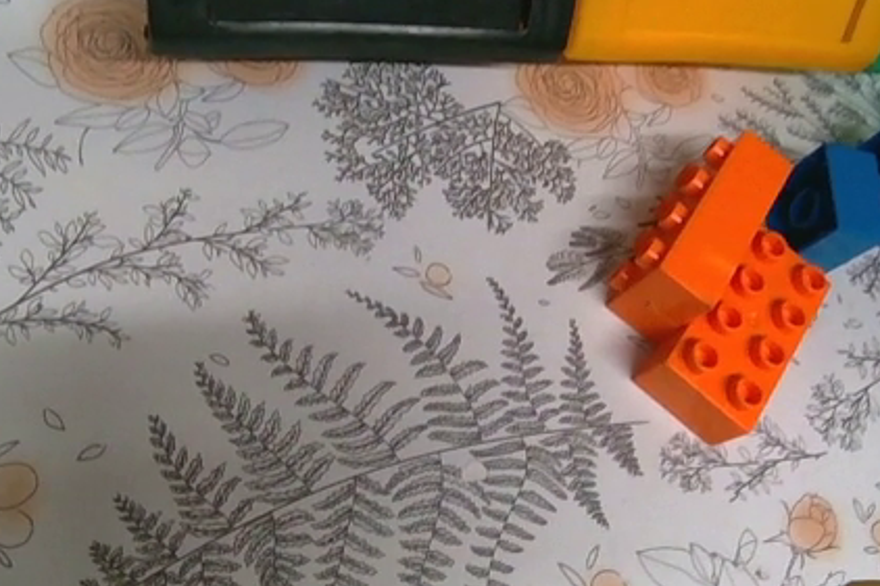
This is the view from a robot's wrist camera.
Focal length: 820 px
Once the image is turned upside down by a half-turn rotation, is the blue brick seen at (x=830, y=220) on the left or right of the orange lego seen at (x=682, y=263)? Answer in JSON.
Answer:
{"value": "left"}
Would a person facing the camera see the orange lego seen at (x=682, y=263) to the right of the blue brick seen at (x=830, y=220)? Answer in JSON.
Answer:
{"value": "yes"}
